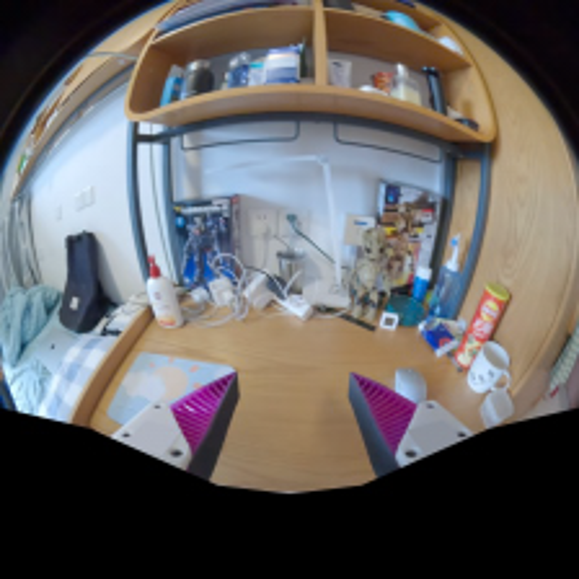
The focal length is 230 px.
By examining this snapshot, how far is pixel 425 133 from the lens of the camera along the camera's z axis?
379 mm

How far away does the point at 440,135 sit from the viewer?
355mm

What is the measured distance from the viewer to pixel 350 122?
0.395 m

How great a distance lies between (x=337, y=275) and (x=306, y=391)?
14.05 inches

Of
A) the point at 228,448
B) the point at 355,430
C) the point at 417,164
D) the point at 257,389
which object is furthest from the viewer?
the point at 417,164

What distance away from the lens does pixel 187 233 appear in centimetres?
61.0

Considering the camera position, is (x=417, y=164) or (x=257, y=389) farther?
(x=417, y=164)

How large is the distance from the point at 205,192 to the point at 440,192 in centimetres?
75.0

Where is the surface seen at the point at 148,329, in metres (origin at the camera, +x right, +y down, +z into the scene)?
(-0.398, 0.115, 0.540)

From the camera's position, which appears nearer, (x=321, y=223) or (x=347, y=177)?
(x=347, y=177)

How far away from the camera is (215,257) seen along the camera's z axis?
2.111ft

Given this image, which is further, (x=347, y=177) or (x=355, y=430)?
(x=347, y=177)

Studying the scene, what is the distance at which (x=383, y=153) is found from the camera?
0.535 meters

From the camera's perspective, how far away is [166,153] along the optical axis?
513 millimetres

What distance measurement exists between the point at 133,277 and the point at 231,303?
0.540 meters

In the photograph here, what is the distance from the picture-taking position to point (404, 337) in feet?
1.730

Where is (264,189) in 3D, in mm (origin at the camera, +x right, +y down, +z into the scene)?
(-73, -289, 616)

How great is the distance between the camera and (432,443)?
0.197 feet

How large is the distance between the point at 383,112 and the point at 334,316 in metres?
0.528

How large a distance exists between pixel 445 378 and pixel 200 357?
0.566 meters

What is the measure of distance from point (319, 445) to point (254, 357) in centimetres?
24.1

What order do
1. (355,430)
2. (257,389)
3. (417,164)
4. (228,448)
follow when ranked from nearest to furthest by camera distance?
(228,448)
(355,430)
(257,389)
(417,164)

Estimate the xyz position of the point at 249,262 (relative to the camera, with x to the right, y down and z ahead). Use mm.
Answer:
(-132, -86, 727)
